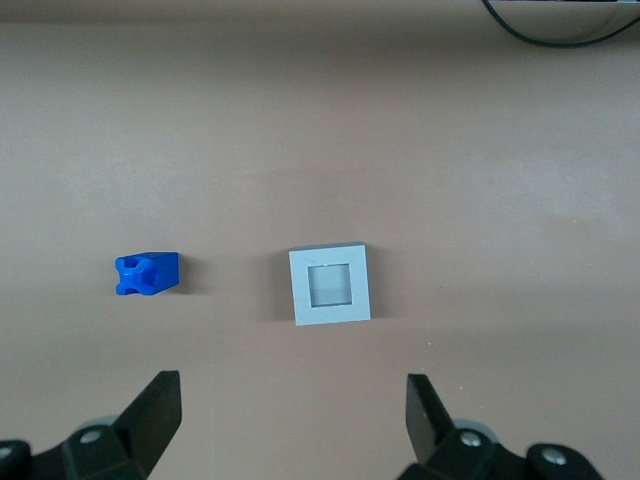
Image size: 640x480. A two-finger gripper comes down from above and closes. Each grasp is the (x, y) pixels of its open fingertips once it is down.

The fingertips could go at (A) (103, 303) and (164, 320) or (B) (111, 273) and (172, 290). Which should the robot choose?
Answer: B

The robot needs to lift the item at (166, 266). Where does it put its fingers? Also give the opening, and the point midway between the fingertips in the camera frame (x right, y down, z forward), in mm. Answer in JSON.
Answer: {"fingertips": [[136, 245], [145, 303]], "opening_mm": 73, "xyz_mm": [-227, 42, 475]}

